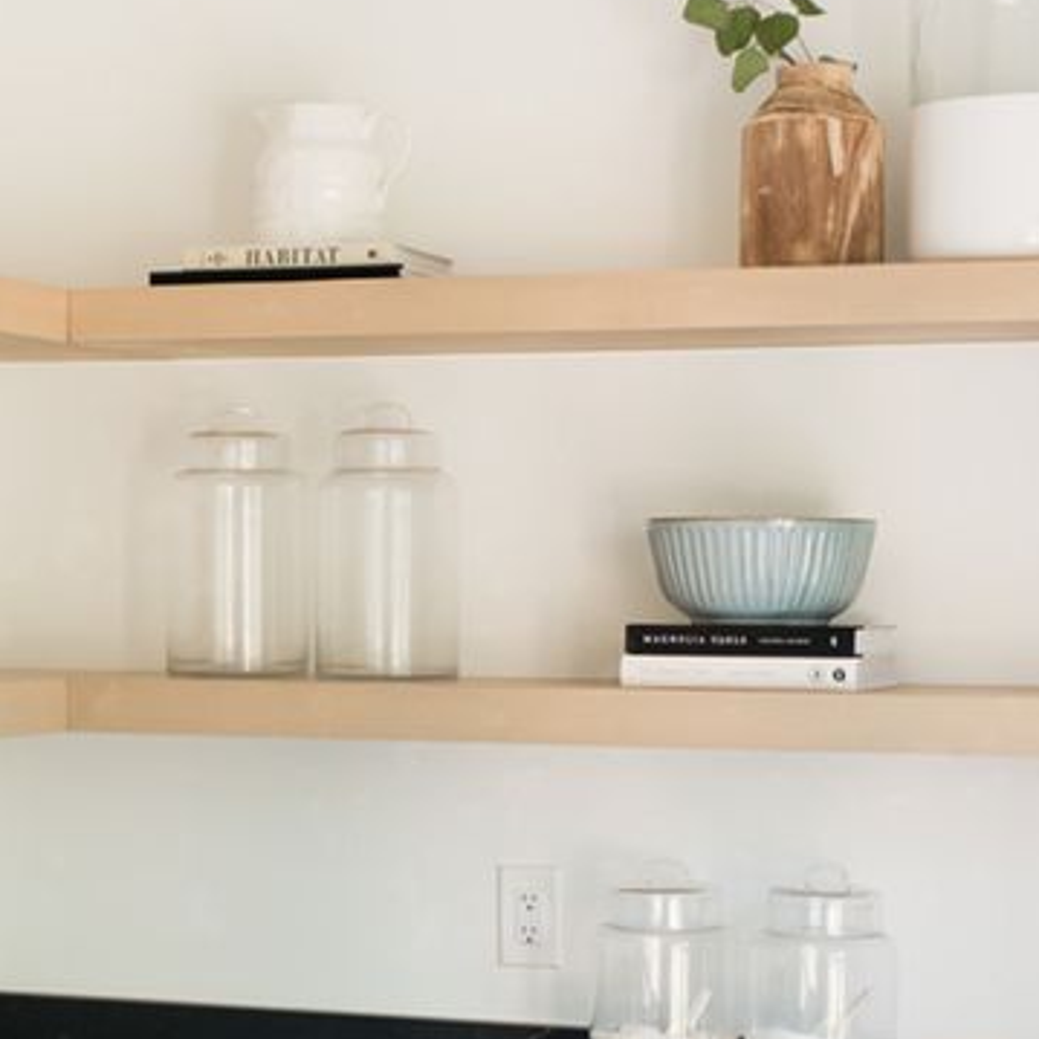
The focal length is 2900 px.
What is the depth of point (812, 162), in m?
2.949
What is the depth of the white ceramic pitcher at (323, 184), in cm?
313.5
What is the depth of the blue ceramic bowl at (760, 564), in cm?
297.1
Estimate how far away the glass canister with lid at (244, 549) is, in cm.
331.8
